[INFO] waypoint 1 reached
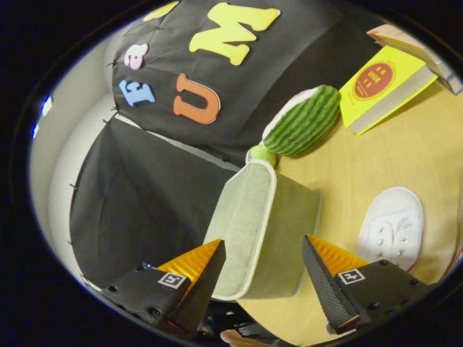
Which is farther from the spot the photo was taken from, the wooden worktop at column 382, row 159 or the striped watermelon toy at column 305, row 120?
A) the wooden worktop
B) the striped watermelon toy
B
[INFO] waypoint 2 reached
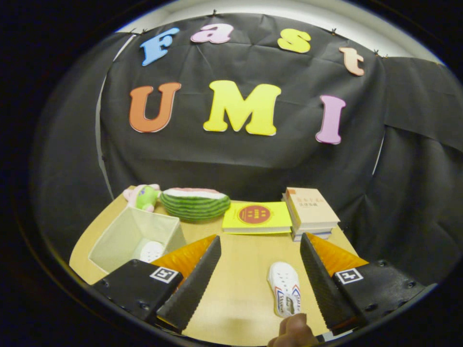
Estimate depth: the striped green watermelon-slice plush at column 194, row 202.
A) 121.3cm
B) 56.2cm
B
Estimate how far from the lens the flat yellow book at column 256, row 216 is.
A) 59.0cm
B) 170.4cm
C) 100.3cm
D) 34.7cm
A
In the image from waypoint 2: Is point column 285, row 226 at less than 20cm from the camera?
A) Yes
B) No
B
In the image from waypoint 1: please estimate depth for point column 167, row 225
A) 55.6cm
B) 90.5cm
B
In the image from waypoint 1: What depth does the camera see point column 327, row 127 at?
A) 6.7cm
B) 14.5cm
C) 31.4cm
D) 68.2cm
C
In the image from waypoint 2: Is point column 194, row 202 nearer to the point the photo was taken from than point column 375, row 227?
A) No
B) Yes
B
